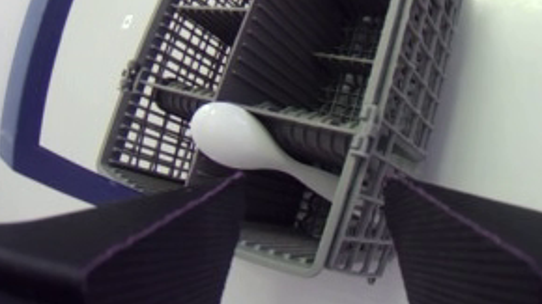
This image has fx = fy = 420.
The real-world distance between the white spoon at (234,133) and pixel (85,269) is approximately fifteen centimetres.
The real-world distance between pixel (165,82) and pixel (85,241) is approximately twenty-one centimetres.
The real-world distance between pixel (12,94) and pixel (152,71) is approximately fourteen centimetres.
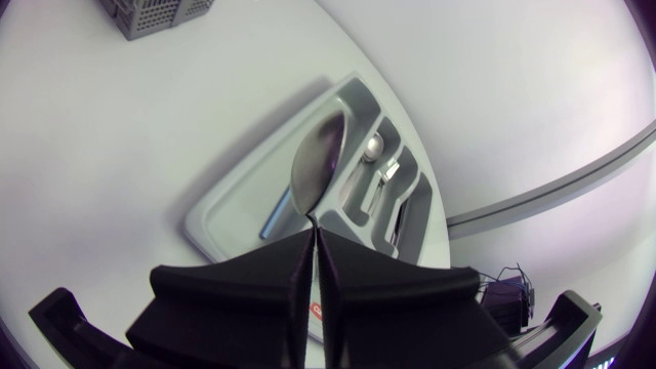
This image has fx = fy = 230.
The real-world distance between pixel (168,213) and the drawer organizer at (231,209) is approximately six centimetres.
The real-world distance between pixel (219,224) and pixel (415,215) is approximately thirty-five centimetres.
The real-world distance between pixel (135,253) and pixel (346,71) is approximately fifty centimetres.
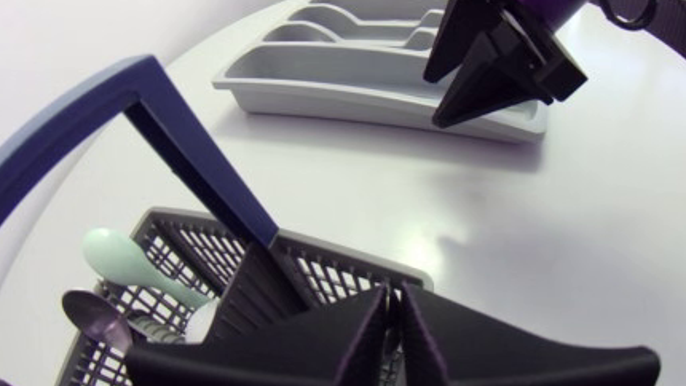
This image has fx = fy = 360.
The real-world distance between the spoon at (96,318) and the mint-green handle at (122,254) is approximately three centimetres.
The real-world distance between pixel (243,286) and pixel (463,109) is approximately sixteen centimetres.
The real-world distance between pixel (286,174) and pixel (227,216) is approximately twenty-two centimetres.
